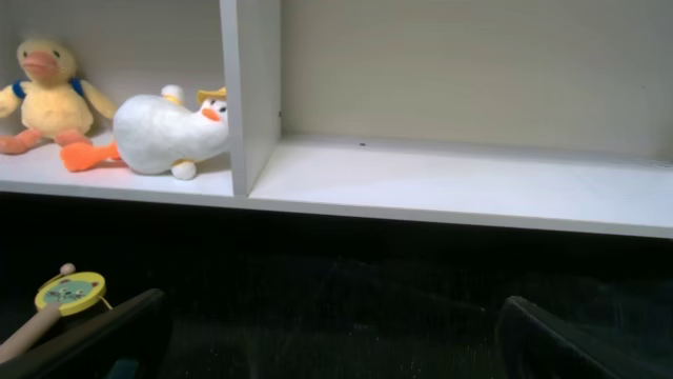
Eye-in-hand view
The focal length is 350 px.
**After mirroring the image top-to-bottom, which would appear higher, the cat-faced rattle drum at (74, 291) or the duck at (55, 94)?
[1] the cat-faced rattle drum
[2] the duck**
[1]

**If the camera panned right, would the cat-faced rattle drum at (74, 291)'s distance from the centre of the view grow?
[1] yes
[2] no**
[1]

**Would nudging the camera rightward bring the cat-faced rattle drum at (74, 291) closer to the middle of the view?
[1] no
[2] yes**
[1]

